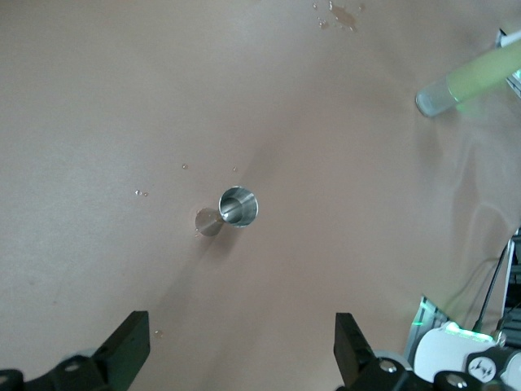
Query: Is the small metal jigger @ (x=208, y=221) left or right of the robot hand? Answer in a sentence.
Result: Relative to my fingers, the small metal jigger @ (x=208, y=221) is on my left.
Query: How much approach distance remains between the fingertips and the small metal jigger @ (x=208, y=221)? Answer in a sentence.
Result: The axial distance from the jaws to the small metal jigger @ (x=208, y=221) is 299 mm.
